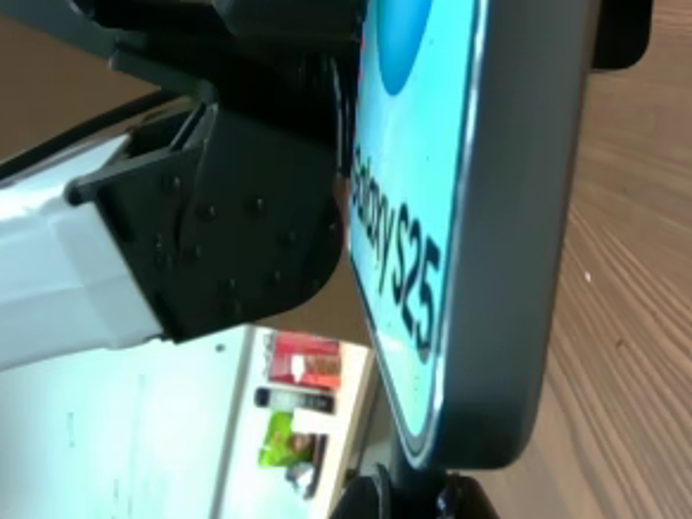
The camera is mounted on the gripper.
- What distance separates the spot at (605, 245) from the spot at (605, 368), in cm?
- Best guess: 7.6 cm.
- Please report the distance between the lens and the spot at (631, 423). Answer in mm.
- Depth: 380 mm.
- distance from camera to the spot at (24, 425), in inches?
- Close to 103.5 in.
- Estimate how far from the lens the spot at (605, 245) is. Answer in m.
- Maybe 0.451 m.
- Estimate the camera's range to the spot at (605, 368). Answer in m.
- Its depth is about 0.421 m.
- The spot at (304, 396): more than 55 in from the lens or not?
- Yep.
